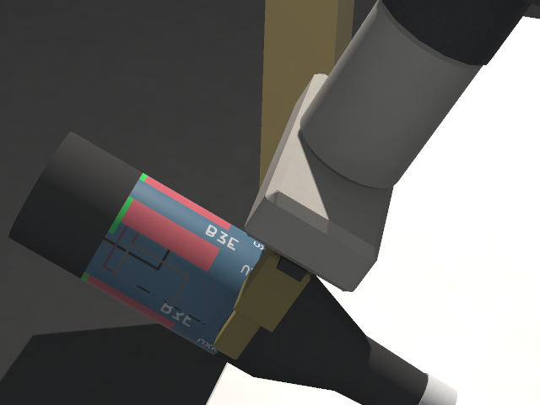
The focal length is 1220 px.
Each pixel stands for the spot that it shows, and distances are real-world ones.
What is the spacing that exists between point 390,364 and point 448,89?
0.159 meters

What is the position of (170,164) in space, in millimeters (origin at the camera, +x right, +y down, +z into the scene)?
(-201, -76, 2486)

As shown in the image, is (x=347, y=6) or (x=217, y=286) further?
(x=347, y=6)

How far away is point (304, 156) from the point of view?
0.534 metres

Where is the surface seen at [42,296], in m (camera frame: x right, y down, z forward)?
(-0.396, 0.164, 2.135)

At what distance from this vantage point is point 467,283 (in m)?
1.018

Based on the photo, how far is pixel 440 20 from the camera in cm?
48.8

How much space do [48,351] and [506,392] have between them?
123.7 centimetres

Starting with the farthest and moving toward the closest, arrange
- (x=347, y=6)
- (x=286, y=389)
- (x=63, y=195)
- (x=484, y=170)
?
(x=347, y=6)
(x=484, y=170)
(x=286, y=389)
(x=63, y=195)

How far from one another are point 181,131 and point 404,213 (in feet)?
5.036

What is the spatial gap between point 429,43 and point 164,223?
16.0 centimetres

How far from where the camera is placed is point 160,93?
271.9 cm

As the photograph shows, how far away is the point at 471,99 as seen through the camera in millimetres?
1266

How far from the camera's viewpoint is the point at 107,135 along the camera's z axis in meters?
2.569

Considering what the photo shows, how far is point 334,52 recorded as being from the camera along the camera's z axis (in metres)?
1.683

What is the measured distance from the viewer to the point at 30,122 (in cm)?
260.1

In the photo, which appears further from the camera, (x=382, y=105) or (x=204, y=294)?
(x=204, y=294)
